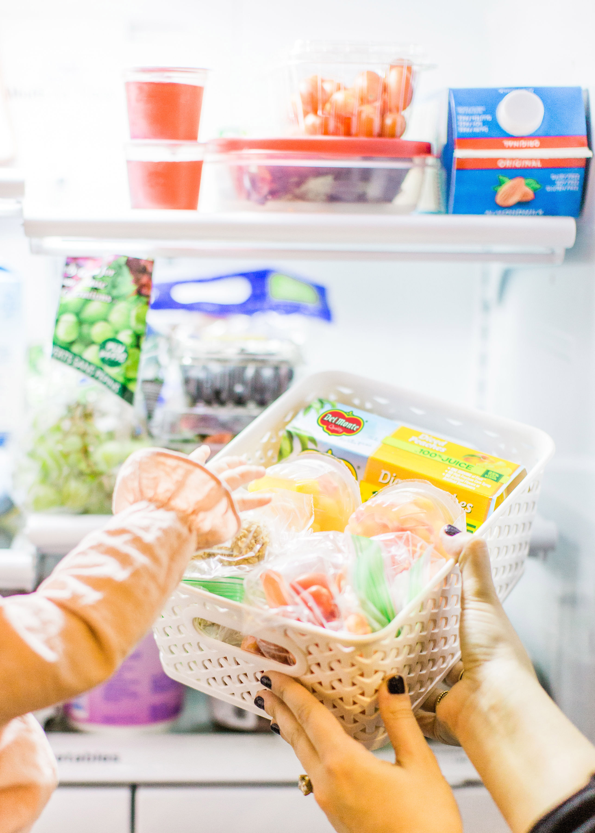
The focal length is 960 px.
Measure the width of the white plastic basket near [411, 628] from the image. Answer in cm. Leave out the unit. 25.0
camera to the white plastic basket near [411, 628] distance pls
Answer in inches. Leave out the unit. 28.1
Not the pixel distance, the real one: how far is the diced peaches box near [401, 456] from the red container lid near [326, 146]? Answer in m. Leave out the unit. 0.301
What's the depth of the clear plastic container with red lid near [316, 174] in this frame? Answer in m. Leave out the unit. 0.924
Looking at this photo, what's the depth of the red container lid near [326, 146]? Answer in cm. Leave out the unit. 91.0
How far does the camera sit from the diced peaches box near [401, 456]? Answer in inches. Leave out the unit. 34.5
